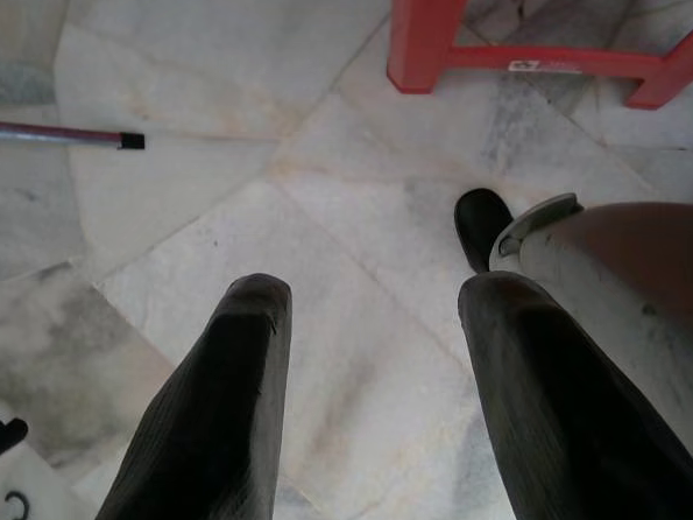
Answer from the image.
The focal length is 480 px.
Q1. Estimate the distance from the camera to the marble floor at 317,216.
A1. ~64.4 centimeters

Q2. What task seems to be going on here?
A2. The gripper is open and empty above the floor, so the exact task isn't clear.

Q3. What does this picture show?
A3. Two dark gripper fingers point down over a pale marble floor, with the legs of a red stool, the end of a thin pole, a dark rounded object and a large pale and brownish object around them.

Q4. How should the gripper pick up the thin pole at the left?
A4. Close the fingers across its narrow shaft and lift it gently.

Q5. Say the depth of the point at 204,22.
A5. ~63.3 centimeters

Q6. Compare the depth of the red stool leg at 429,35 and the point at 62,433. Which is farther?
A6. The point at 62,433

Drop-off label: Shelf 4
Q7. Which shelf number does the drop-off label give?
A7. Shelf 4

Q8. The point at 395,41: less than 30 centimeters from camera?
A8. No

